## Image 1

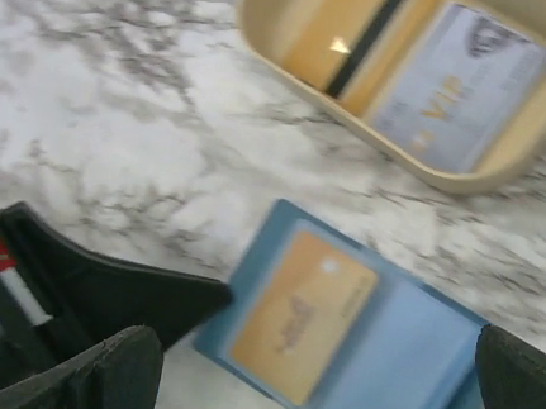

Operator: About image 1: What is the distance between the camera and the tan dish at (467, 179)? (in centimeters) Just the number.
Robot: 26.0
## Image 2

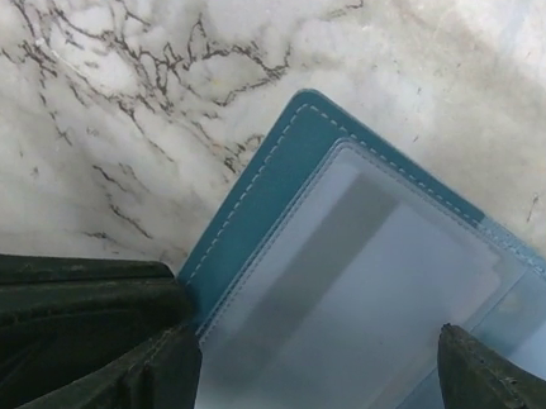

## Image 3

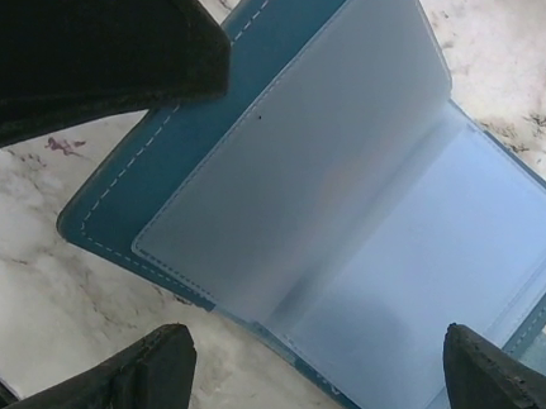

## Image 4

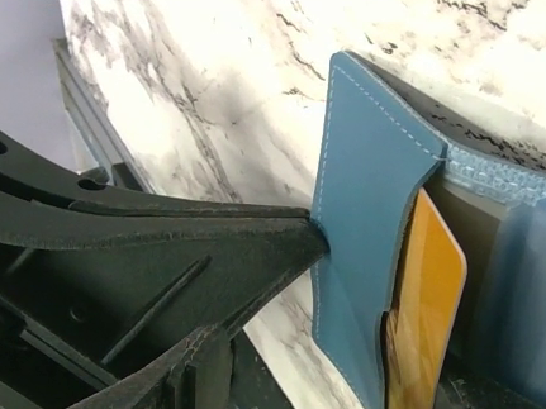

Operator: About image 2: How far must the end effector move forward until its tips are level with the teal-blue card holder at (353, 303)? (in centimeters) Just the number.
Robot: 0.8
